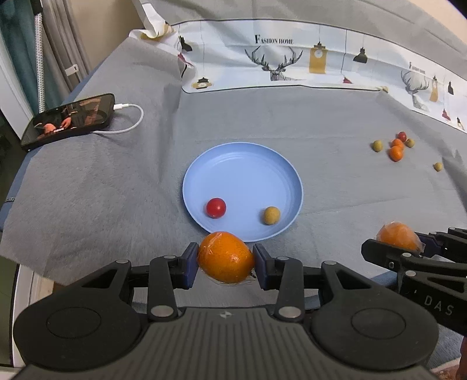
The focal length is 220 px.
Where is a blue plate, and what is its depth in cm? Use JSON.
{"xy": [250, 176], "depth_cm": 39.1}
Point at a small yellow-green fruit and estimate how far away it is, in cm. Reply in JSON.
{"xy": [271, 215], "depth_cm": 33.2}
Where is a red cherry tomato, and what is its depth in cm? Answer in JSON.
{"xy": [216, 207], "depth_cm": 33.3}
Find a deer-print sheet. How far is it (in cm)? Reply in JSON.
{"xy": [229, 54], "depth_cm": 58.3}
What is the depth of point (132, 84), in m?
0.338
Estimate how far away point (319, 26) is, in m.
0.493
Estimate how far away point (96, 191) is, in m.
0.227
